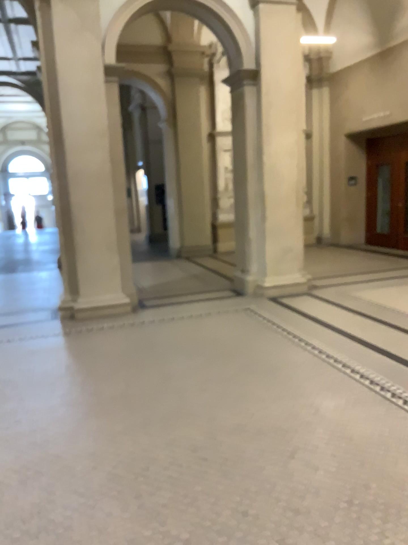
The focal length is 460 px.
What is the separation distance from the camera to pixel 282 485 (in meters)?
2.44

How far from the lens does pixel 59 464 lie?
8.92 feet

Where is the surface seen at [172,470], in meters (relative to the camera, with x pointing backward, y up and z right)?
(-2.62, -1.16, -0.18)

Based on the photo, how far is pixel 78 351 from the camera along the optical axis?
15.2 feet

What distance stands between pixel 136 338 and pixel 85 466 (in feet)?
7.53

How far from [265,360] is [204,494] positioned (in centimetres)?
192

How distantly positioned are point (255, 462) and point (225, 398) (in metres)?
0.85

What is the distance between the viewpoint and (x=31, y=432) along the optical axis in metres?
3.10

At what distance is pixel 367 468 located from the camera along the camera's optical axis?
2553 millimetres

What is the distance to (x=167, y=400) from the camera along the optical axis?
11.5 ft

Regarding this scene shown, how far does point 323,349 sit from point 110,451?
2.34 m

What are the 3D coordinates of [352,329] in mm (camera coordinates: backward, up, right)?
(-4855, -667, 1576)

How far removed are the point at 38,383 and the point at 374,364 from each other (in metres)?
2.87

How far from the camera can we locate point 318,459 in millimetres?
2652

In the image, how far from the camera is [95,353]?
4562 millimetres

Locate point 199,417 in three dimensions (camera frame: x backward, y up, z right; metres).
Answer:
(-3.22, -1.05, -0.02)

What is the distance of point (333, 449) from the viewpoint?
2750 millimetres
